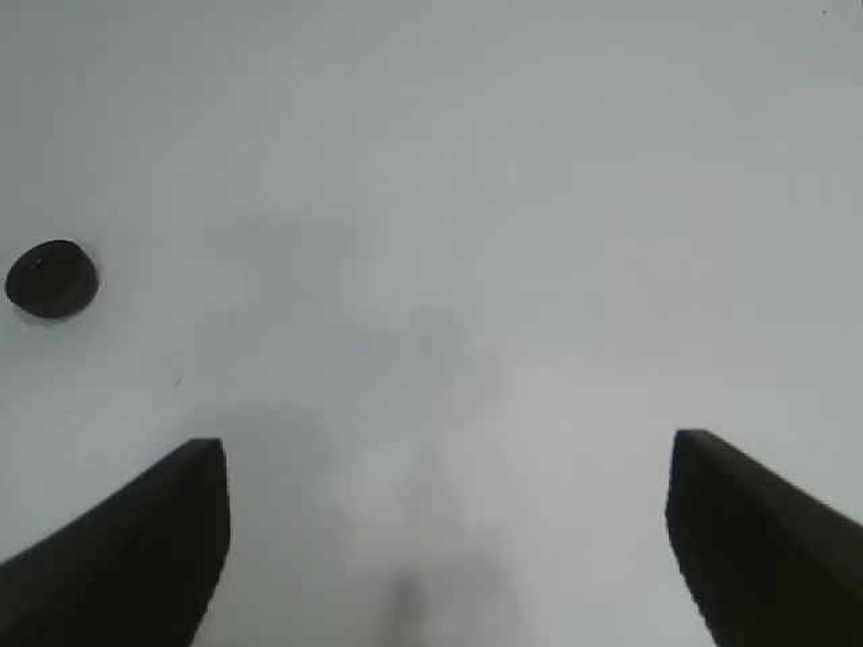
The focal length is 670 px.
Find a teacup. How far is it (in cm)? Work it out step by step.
Pixel: (53, 279)
Endpoints: (25, 254), (81, 310)
Size in pixels = √((81 - 25)² + (310 - 254)²) = 79 px
Real size ≈ 4.6 cm
Depth = focal length × real size / size in pixels = 670 × 4.6 / 79 = 39.0 cm
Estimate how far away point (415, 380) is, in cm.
36.7
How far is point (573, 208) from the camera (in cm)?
42.0
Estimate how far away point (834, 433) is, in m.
0.342
